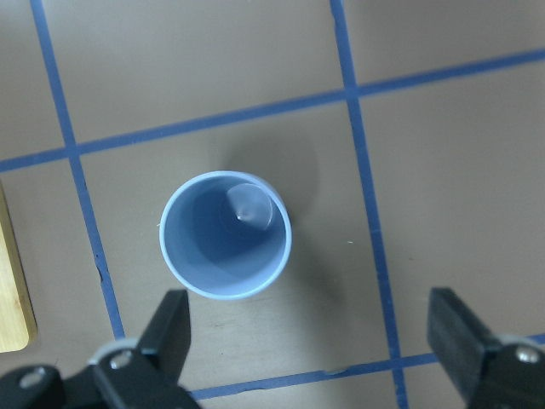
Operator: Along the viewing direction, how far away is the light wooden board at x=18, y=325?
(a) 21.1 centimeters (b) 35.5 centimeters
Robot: (b)
